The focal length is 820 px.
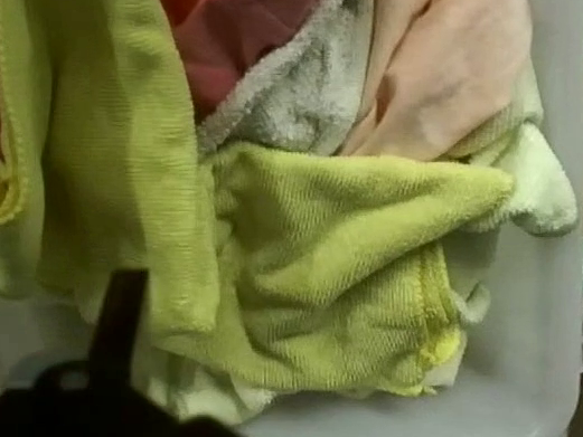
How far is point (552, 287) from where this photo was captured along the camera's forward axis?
1.202 feet

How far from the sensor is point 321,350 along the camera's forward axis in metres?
0.38

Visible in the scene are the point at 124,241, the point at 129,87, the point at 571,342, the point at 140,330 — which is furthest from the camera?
the point at 571,342

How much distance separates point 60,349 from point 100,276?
88mm

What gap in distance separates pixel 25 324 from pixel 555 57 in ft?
0.84

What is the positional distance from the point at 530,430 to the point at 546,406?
1.3cm

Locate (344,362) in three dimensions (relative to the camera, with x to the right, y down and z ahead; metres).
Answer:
(0.023, 0.065, 0.379)

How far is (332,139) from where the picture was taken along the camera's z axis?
32.0 centimetres

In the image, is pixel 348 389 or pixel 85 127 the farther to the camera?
pixel 348 389

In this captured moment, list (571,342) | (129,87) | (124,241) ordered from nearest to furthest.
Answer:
(129,87), (124,241), (571,342)

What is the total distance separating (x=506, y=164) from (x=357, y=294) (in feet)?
0.27

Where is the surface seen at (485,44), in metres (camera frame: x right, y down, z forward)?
(0.073, -0.067, 0.320)

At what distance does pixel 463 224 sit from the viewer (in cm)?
34.3

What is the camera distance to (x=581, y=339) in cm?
37.2

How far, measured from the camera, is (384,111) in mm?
321

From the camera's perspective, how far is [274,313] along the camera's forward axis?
362 millimetres

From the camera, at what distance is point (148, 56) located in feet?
0.87

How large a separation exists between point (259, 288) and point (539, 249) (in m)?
0.12

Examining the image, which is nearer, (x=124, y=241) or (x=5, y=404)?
(x=5, y=404)

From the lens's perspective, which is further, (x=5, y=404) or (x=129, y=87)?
(x=129, y=87)

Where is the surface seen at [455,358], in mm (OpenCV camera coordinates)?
(72, 62, 375)

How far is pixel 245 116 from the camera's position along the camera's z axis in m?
0.30

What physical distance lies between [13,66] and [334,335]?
0.19 m
